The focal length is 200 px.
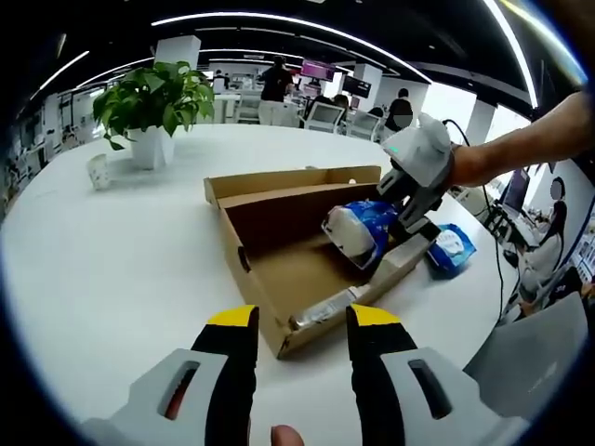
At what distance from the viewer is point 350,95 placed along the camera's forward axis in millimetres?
3324

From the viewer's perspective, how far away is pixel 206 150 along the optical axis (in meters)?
0.57

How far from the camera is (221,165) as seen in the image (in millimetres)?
488

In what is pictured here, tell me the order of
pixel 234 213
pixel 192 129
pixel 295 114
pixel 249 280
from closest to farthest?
pixel 249 280 → pixel 234 213 → pixel 192 129 → pixel 295 114

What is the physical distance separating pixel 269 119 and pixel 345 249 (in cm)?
288.4

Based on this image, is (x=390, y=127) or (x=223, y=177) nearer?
(x=223, y=177)

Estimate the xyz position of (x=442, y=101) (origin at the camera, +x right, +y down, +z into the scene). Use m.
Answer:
(3.799, -3.295, 3.617)

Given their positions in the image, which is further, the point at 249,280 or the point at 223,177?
the point at 223,177

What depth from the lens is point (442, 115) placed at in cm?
372.2

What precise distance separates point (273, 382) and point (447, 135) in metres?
0.31

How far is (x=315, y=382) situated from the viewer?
0.15 meters

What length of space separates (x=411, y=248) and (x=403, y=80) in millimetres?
7029

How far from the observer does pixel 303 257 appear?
290mm

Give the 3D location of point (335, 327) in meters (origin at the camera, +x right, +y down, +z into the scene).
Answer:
(0.036, 0.126, 0.209)

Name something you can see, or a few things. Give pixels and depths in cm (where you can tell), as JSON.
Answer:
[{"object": "shoe box", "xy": [279, 279], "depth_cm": 25.1}, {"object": "white bench", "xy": [112, 251]}]

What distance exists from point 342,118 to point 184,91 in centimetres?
264.7

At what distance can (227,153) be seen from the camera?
55.9 cm

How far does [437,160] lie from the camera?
0.560ft
